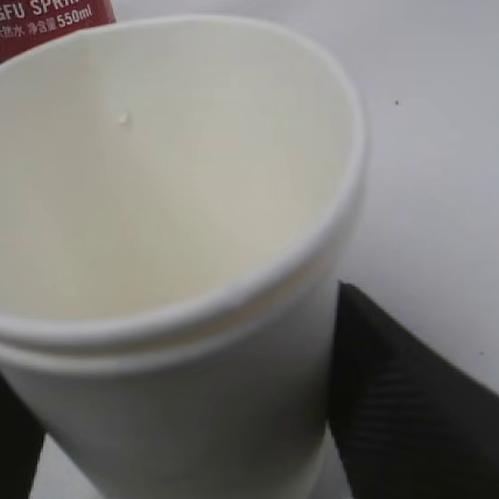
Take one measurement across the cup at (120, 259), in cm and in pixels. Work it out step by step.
Actual size ≈ 8.5 cm
Opposite edges: (87, 475), (158, 19)
Size in the image = √((158 - 87)² + (475 - 19)²) = 461 px
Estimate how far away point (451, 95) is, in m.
0.25
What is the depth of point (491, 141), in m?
0.22
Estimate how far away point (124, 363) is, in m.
0.07
